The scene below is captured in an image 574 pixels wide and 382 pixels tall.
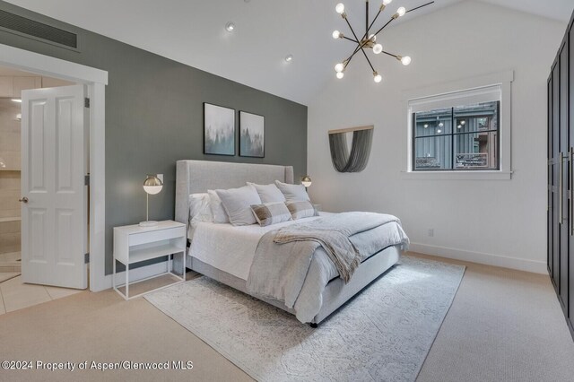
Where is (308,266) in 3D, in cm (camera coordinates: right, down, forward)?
(17, 59, 216)

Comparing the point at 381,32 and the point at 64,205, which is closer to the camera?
the point at 64,205

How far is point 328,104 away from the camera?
5.46 metres

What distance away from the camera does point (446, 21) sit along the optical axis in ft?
13.5

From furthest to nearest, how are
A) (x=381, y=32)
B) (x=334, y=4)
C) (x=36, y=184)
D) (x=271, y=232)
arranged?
1. (x=381, y=32)
2. (x=334, y=4)
3. (x=36, y=184)
4. (x=271, y=232)

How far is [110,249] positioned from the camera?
10.1 ft

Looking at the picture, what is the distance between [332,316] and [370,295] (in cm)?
63

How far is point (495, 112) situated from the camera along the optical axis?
3.95 meters

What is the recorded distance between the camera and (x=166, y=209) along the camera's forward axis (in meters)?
3.59

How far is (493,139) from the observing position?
3.96 meters

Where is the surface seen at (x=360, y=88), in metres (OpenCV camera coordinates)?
(1.31, -1.84, 4.98)

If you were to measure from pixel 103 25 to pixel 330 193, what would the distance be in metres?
4.19

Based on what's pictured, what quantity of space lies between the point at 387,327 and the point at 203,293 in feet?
5.99

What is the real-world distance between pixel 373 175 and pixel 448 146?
1224 mm

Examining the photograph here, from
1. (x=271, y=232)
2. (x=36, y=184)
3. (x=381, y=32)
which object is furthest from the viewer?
(x=381, y=32)

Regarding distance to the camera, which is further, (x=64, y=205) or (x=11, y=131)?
(x=11, y=131)

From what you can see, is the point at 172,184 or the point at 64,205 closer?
the point at 64,205

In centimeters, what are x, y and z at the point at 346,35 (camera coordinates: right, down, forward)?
(100, -261, 466)

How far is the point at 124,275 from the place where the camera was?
318 centimetres

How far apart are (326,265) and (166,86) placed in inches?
116

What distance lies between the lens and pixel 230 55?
389 centimetres

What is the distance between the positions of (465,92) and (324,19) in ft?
7.66

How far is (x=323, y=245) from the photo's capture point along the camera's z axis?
229cm
